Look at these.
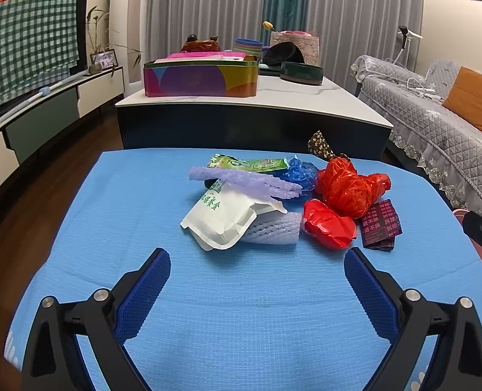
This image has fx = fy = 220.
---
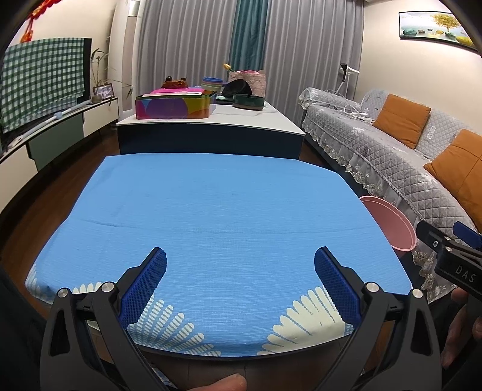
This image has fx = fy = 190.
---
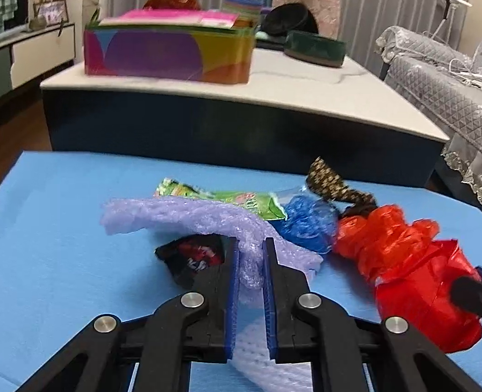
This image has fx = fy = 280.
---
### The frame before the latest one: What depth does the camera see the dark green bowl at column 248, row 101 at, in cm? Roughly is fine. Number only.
73

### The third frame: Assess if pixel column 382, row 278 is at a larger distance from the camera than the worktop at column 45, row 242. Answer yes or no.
No

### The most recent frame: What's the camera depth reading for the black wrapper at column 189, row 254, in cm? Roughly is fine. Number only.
22

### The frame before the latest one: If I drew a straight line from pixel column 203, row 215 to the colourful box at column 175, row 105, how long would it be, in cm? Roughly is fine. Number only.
36

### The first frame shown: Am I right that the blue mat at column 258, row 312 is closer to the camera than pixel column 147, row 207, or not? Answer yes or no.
Yes

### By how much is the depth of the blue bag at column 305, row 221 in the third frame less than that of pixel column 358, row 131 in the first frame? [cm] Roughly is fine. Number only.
13

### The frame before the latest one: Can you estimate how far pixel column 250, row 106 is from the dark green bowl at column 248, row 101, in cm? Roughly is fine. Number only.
3

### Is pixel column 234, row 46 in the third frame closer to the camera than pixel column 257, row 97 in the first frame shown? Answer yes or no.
Yes

